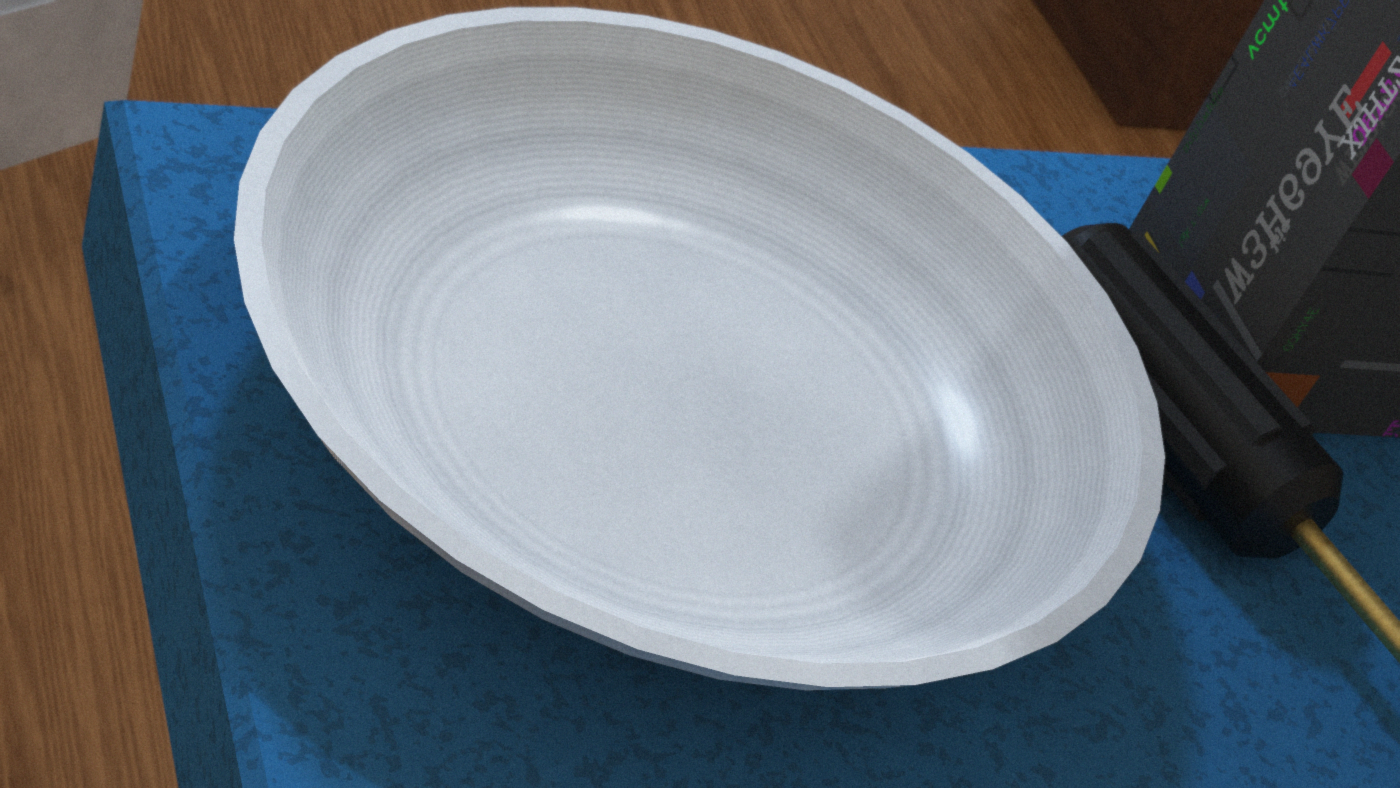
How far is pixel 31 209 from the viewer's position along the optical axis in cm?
123.4

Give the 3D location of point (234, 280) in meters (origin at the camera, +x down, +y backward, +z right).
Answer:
(-0.014, -0.256, -0.058)

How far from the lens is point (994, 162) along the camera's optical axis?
33.2 centimetres

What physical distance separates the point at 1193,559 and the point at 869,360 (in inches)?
2.01

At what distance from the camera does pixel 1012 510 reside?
25.6 cm

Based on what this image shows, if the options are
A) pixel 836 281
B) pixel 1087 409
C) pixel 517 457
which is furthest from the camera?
pixel 836 281

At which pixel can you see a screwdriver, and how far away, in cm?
(1227, 422), 27.3 cm

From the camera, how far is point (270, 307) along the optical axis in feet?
0.729

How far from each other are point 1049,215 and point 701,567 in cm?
11.2

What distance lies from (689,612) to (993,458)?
0.053 m

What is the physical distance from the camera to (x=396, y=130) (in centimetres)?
26.4

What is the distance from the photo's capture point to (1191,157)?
12.02 inches

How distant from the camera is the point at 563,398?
0.254 m

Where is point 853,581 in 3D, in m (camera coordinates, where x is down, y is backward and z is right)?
(0.022, -0.246, 0.018)

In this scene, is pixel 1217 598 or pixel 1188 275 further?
pixel 1188 275

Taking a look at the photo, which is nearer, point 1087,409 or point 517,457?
point 517,457

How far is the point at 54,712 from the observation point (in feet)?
3.256

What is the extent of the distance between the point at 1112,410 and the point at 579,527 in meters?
0.071
